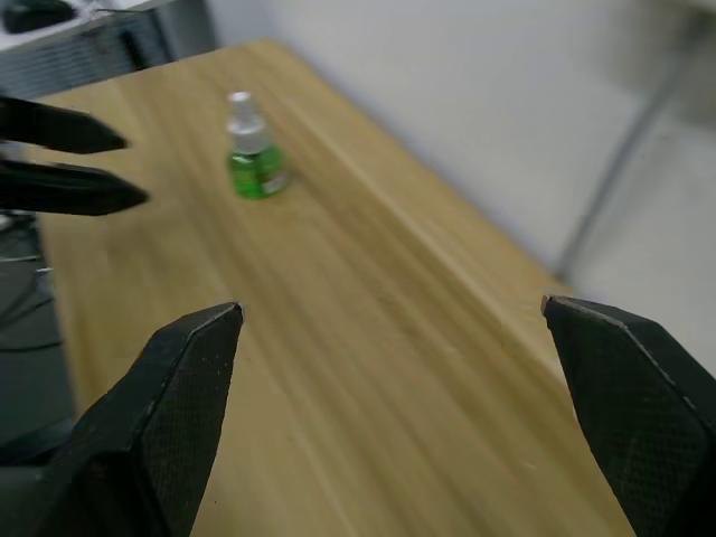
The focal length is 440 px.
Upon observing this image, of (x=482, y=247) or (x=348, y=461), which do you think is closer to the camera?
(x=348, y=461)

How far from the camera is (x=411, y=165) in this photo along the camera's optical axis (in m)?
0.382

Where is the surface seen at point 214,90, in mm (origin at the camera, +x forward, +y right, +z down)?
(463, -155, -190)

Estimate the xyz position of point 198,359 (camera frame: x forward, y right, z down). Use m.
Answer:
(0.076, -0.028, 0.016)

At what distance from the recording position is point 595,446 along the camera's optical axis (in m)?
0.081

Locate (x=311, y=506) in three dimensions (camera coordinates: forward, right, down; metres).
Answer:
(0.220, -0.024, 0.121)

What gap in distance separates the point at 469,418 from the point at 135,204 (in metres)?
0.231

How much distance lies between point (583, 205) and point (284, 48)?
0.415 m

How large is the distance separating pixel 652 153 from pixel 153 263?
0.315 meters

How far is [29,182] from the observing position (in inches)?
8.90

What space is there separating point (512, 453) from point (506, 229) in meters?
0.168

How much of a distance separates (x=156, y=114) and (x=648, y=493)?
481 millimetres

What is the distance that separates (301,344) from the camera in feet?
0.912

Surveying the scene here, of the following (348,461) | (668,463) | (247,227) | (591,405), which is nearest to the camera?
(668,463)

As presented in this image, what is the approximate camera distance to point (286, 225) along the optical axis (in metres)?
0.338

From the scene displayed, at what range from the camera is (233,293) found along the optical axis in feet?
0.982

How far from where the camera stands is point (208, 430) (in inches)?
3.08

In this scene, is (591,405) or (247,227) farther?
(247,227)

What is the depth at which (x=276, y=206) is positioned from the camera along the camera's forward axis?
35.1 cm

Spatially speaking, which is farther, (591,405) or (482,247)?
(482,247)

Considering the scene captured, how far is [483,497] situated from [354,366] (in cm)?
9.9

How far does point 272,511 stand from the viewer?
0.720ft

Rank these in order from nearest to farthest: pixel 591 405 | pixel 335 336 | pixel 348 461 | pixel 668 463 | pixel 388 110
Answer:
pixel 668 463 < pixel 591 405 < pixel 348 461 < pixel 335 336 < pixel 388 110
